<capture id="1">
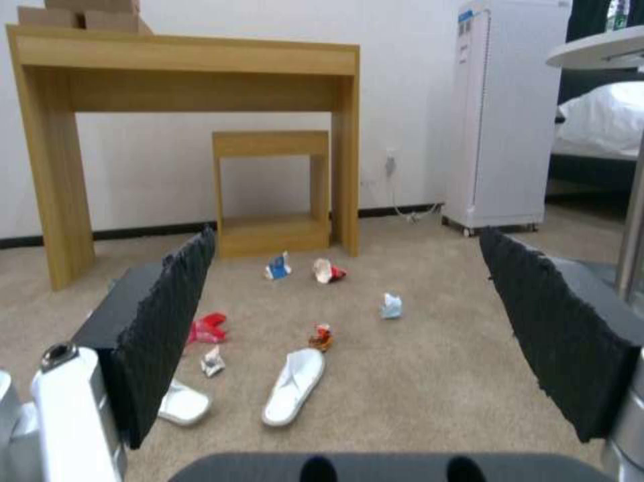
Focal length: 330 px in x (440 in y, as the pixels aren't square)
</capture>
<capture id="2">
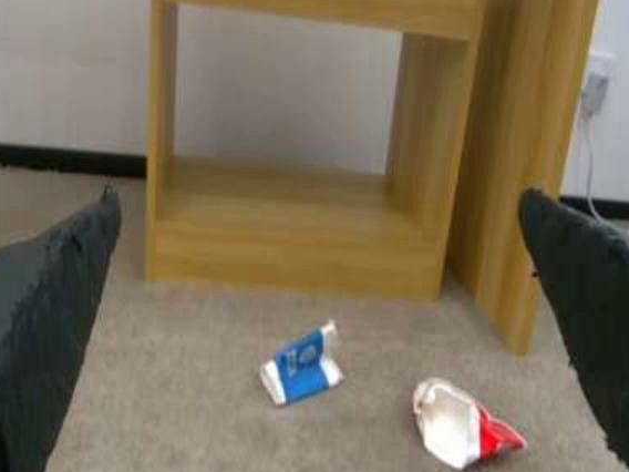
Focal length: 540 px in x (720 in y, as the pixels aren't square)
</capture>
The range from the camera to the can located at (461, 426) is 72 centimeters.
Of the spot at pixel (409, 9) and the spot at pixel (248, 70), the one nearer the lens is the spot at pixel (409, 9).
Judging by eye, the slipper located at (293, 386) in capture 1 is 82 centimeters from the camera.
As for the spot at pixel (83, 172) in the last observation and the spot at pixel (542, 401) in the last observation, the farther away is the spot at pixel (83, 172) in the last observation.
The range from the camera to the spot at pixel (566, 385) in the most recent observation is 92 centimeters.
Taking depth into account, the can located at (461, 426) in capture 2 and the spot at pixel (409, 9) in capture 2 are 54 centimeters apart.
